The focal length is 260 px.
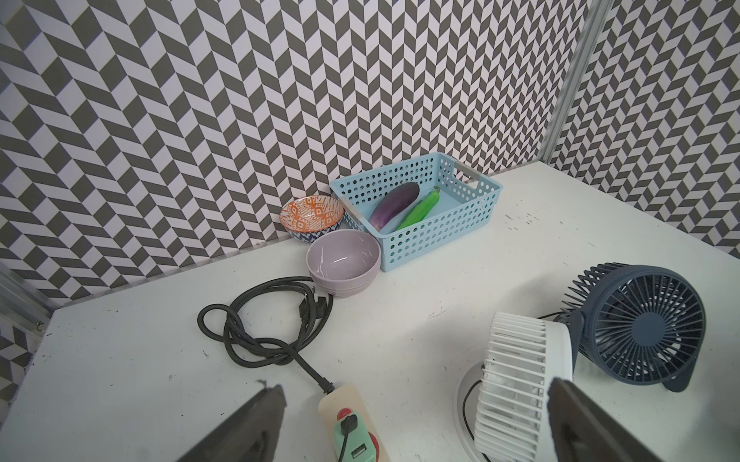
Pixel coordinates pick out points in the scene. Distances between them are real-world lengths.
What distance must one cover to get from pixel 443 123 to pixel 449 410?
1.768ft

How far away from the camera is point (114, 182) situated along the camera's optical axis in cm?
37.2

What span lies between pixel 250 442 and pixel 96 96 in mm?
464

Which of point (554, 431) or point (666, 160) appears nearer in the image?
point (554, 431)

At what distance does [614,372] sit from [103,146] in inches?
26.64

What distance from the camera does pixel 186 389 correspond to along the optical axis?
0.320 metres

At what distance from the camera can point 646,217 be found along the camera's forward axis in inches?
23.60

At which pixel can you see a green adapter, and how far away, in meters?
(355, 436), 0.247 meters

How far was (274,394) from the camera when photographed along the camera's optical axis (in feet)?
0.284

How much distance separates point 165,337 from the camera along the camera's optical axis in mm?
369

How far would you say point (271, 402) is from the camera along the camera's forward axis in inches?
3.35

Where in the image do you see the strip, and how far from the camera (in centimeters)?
[340,399], 28.4 centimeters

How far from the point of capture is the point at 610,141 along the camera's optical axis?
2.185ft

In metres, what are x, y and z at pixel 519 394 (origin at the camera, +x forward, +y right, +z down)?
(0.198, 0.102, 0.109)

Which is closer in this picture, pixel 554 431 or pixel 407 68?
pixel 554 431

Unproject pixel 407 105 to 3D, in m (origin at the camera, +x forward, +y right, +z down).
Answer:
(0.538, 0.046, -0.265)

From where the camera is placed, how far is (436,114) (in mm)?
580

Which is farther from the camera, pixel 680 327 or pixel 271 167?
pixel 271 167

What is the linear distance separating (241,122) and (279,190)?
0.124 meters
